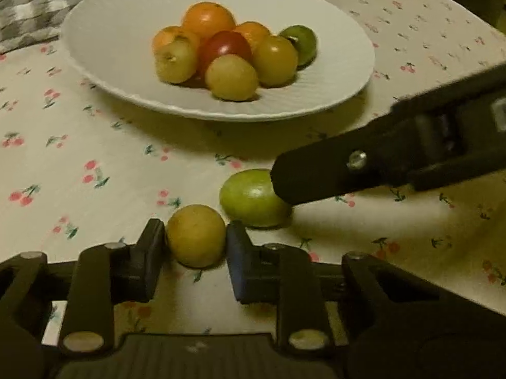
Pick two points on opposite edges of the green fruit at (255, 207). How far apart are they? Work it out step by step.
Actual size ≈ 3.0 cm
Edges: (235, 173), (269, 229)
Size in the image = √((269 - 235)² + (229 - 173)²) = 66 px
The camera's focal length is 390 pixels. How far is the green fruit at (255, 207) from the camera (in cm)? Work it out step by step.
Depth = focal length · actual size / size in the image = 390 · 3.0 / 66 = 17.7 cm
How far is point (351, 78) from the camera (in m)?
0.211
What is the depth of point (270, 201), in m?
0.163
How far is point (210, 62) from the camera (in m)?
0.227
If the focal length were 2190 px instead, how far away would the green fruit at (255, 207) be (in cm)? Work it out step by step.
Depth = focal length · actual size / size in the image = 2190 · 3.0 / 66 = 99.5 cm
